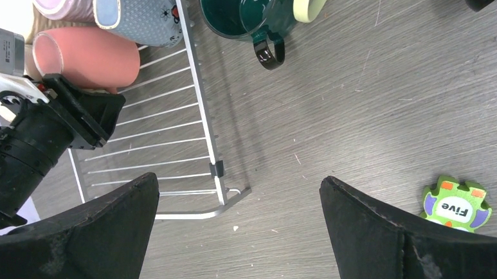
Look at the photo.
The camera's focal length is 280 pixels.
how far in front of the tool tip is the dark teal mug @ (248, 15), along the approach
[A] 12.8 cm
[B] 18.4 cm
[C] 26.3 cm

[C]

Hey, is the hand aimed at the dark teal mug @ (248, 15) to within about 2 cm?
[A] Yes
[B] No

[B]

